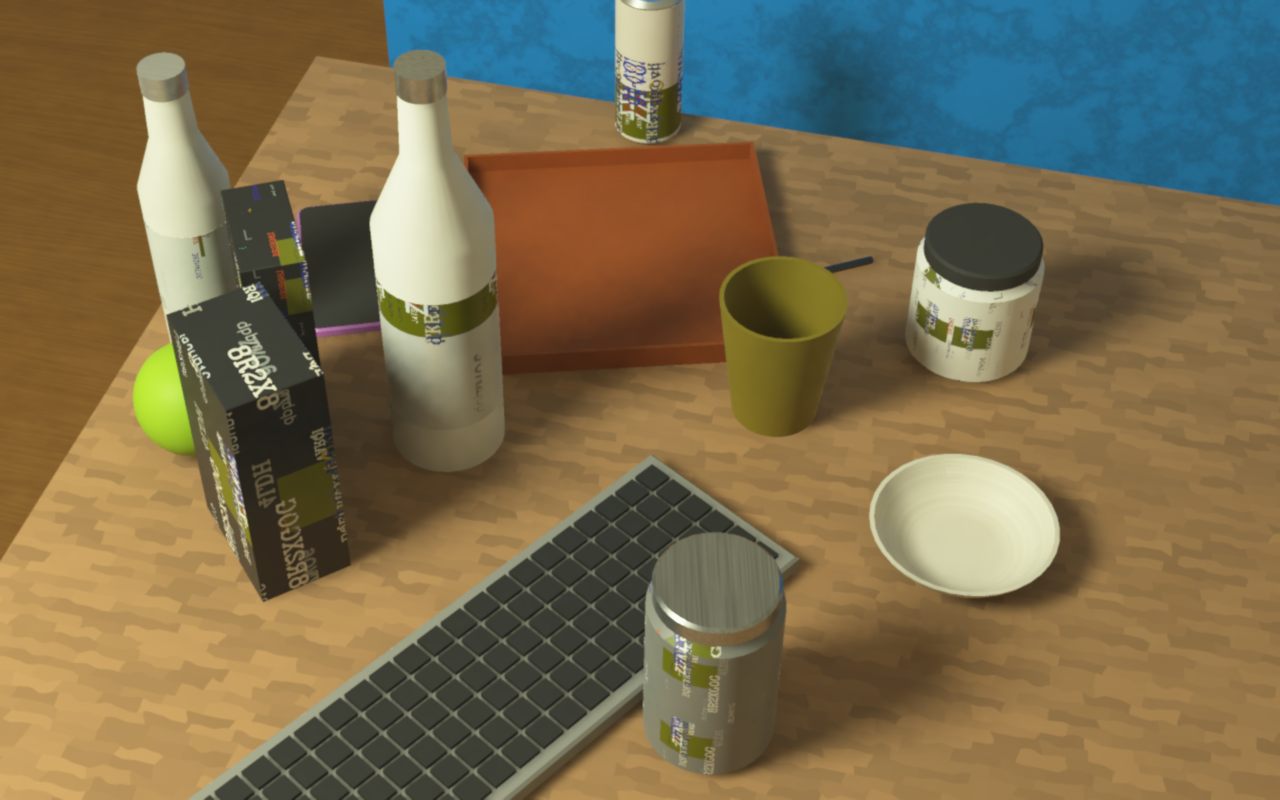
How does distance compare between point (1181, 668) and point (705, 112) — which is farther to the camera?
point (705, 112)

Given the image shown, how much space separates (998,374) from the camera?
4.456 feet

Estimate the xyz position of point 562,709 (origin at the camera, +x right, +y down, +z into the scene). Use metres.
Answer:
(-0.046, 0.182, 1.142)

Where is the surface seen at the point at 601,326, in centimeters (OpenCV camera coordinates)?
(-2.8, -5.3, 139.9)

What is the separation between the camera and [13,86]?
3.077m

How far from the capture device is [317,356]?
4.058ft

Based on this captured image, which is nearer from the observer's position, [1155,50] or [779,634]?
[779,634]

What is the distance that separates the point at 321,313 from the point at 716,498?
0.327 meters

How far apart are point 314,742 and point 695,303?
0.459m

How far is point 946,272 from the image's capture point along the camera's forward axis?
1307mm

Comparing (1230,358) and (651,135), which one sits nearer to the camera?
(1230,358)

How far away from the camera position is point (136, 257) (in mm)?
2788

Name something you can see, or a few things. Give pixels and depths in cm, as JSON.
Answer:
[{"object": "box", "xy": [261, 438], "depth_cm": 112.6}, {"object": "jar", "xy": [713, 652], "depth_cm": 104.8}]

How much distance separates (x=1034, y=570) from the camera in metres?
1.217

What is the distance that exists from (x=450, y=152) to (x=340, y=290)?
291 millimetres

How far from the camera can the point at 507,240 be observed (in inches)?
57.68

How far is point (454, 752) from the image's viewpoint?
1.123 metres

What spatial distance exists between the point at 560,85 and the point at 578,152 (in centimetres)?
33.3
